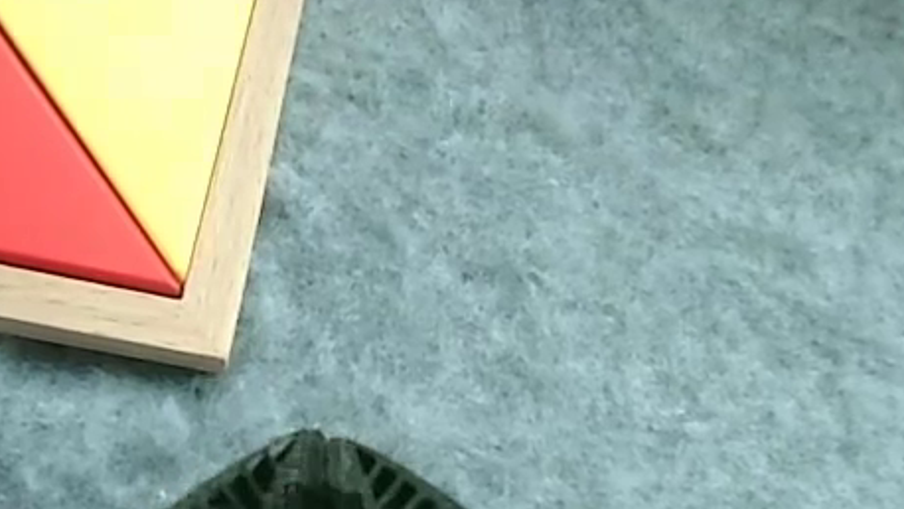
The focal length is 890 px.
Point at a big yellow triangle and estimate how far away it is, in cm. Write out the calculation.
Pixel: (131, 36)
Opposite edges: (4, 29), (232, 85)
Size in pixels = sqrt((232 - 4)^2 + (85 - 29)^2) = 235 px
Real size ≈ 4.4 cm
Depth = focal length * real size / size in pixels = 890 * 4.4 / 235 = 16.7 cm
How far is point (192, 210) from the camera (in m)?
0.165
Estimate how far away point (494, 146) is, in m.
0.197
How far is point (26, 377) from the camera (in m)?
0.156
